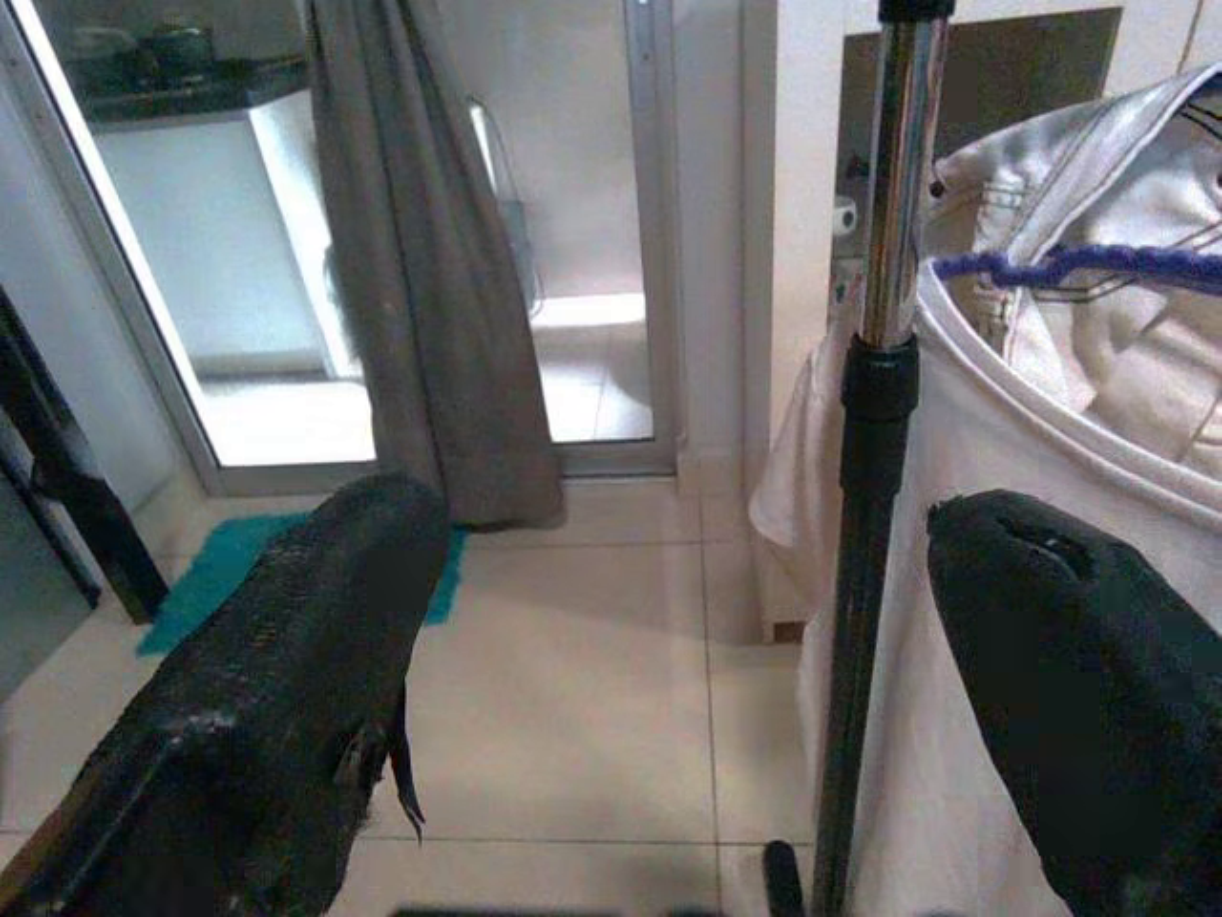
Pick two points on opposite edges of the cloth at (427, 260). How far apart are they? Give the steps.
Physical size ≈ 24.6 cm
Endpoints: (339, 281), (509, 242)
Apparent size = √((509 − 339)² + (281 − 242)²) = 174 px
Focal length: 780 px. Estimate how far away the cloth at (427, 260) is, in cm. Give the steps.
Distance from the camera = focal length × physical size ÷ apparent size = 780 × 24.6 ÷ 174 = 110.3 cm
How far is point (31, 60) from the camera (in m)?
1.16
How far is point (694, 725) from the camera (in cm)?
100.8
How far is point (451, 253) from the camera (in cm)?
101.8
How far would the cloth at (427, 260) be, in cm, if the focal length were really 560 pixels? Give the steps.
Distance from the camera = focal length × physical size ÷ apparent size = 560 × 24.6 ÷ 174 = 79.2 cm
